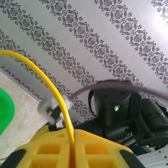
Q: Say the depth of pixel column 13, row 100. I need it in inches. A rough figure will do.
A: 20
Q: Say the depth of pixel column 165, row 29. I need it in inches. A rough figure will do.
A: 21
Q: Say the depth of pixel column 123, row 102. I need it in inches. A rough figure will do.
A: 8
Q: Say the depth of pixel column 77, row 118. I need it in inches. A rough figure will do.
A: 29
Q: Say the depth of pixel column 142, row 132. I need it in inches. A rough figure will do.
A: 9
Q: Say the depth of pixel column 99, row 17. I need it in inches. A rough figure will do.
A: 21
